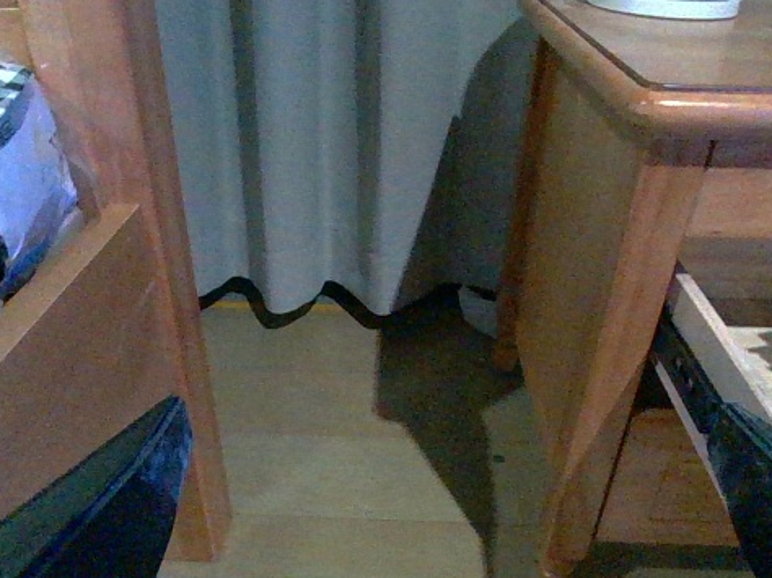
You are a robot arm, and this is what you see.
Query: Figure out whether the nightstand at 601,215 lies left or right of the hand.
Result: Confirmed: right.
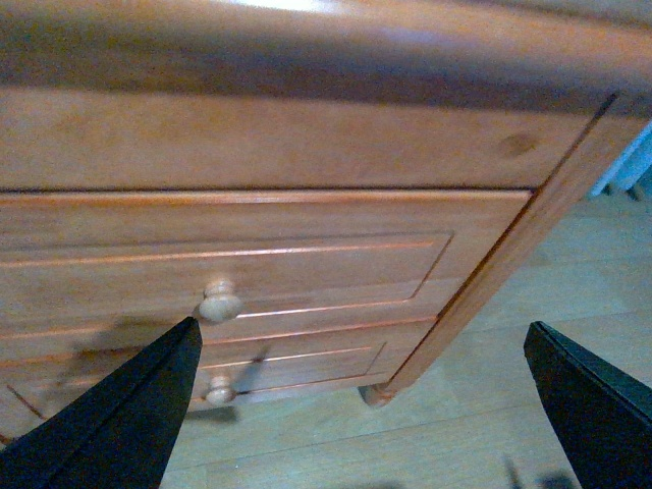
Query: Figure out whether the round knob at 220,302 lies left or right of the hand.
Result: Confirmed: left.
